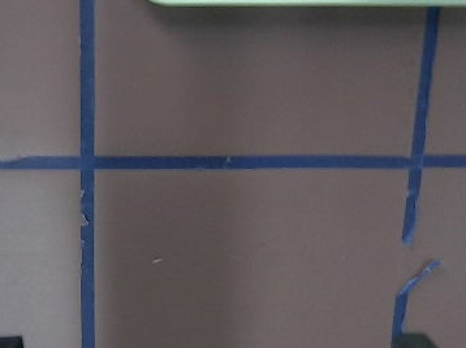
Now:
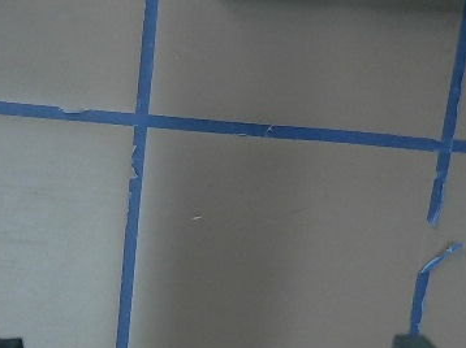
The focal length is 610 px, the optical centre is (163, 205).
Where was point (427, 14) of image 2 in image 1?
[387, 26]
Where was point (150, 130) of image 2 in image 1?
[98, 172]
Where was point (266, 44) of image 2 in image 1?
[216, 70]
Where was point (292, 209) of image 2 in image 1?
[258, 244]
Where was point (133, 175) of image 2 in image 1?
[83, 222]
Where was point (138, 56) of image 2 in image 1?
[77, 93]
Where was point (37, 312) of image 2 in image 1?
out of view
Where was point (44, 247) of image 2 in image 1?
out of view
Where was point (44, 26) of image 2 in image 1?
out of view
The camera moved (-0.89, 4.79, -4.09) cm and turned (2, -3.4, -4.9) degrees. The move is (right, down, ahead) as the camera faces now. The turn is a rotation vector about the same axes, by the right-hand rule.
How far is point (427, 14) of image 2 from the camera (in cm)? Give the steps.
Match in image 1: (387, 26)
Lens distortion: small
With the camera's turn undone = (387, 26) rotated by (-2, 3.4, 4.9) degrees = (441, 66)
Parallax in y = 66 - 14 = 52 px
Pixels from centre = 66 - 205 = -139 px
Depth = (focal length × move down - pixels from centre × move ahead) / parallax = (610 × 4.79 - (-139) × (-4.09)) / 52 = (2921.9 - 568.51) / 52 = 2353.39 / 52 = 45.3 cm
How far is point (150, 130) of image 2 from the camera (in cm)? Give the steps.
Match in image 1: (98, 172)
Lens distortion: small
With the camera's turn undone = (98, 172) rotated by (-2, 3.4, 4.9) degrees = (137, 190)
Parallax in y = 190 - 130 = 60 px
Pixels from centre = 190 - 205 = -15 px
Depth = (focal length × move down - pixels from centre × move ahead) / parallax = (610 × 4.79 - (-15) × (-4.09)) / 60 = (2921.9 - 61.35) / 60 = 2860.55 / 60 = 47.7 cm
